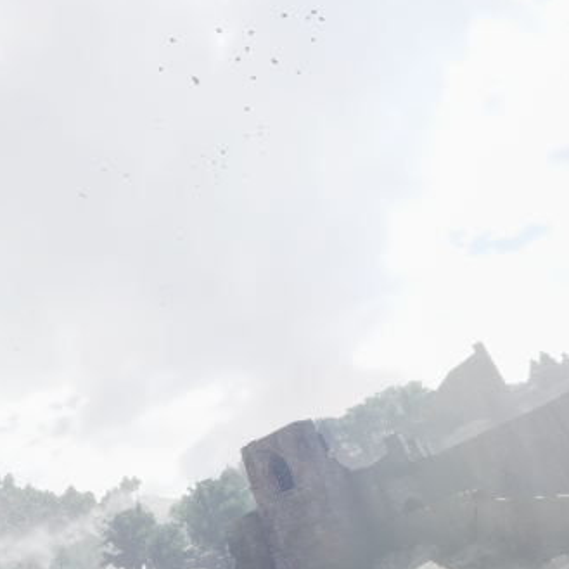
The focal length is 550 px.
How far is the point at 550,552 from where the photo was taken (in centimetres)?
2858

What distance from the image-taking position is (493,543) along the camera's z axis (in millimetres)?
31498

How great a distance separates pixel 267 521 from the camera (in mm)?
40971

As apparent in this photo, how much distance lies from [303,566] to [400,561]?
6.78m

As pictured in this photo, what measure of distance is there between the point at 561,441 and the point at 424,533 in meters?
10.6

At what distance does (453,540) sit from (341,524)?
7274 mm

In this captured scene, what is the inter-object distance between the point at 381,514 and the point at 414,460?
7.00 m

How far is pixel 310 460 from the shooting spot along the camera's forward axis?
40201mm

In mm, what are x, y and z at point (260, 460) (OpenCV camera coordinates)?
(-2257, 13656, 42479)

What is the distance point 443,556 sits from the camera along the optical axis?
3397cm

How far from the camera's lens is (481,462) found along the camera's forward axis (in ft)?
144

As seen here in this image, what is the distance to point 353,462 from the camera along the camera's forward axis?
266ft

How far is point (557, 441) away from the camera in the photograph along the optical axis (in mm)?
39157

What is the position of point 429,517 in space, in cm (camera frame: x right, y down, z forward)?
(847, 1451, 3598)

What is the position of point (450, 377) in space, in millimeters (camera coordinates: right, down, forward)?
(21525, 13042, 80762)

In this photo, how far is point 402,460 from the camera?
4773cm

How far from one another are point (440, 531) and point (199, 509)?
4320 centimetres
